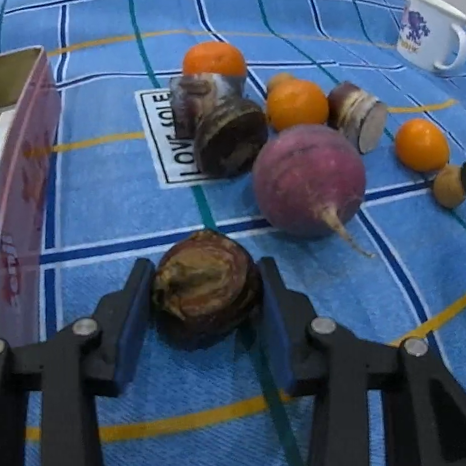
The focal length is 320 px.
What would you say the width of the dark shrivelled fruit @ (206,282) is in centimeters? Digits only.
4.0
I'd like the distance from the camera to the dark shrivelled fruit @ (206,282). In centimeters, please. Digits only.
10.0
